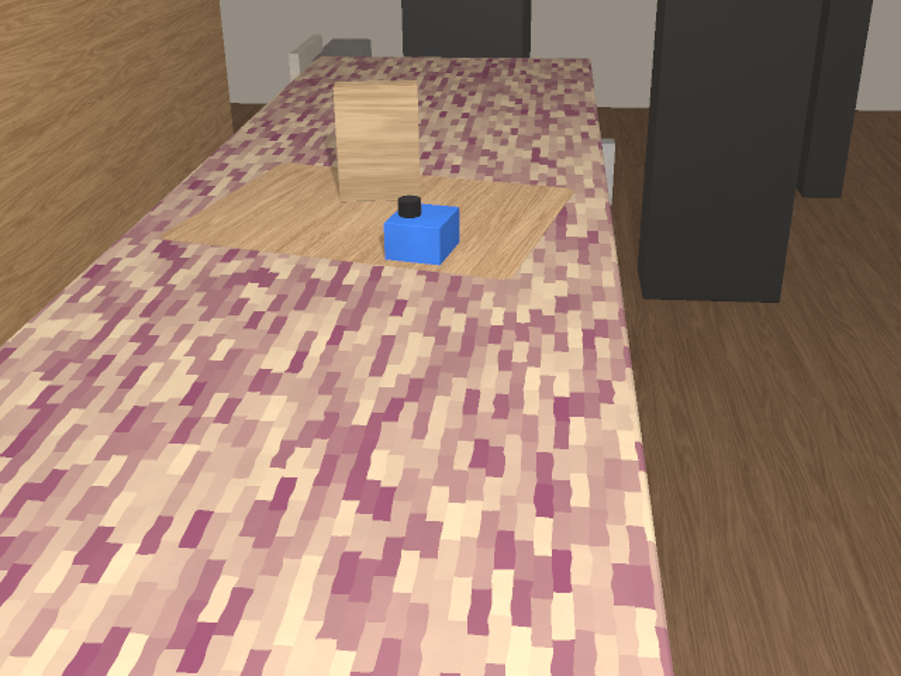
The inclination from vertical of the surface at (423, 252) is 0°.
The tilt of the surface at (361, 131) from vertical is 0°.
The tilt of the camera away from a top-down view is 64°.
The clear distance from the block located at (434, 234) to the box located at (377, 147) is 12 centimetres.
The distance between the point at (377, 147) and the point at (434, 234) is 21 centimetres.
